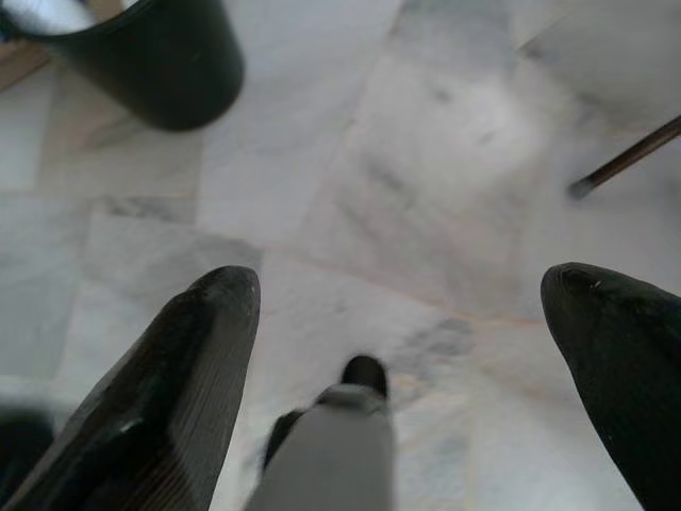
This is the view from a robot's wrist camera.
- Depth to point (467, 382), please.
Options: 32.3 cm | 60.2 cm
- 60.2 cm
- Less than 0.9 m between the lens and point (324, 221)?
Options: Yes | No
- Yes
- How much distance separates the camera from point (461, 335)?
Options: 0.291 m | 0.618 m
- 0.618 m
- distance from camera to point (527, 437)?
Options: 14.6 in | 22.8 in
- 22.8 in
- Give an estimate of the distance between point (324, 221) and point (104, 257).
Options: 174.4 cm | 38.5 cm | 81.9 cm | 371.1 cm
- 38.5 cm
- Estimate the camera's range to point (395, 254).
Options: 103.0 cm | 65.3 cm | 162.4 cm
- 65.3 cm
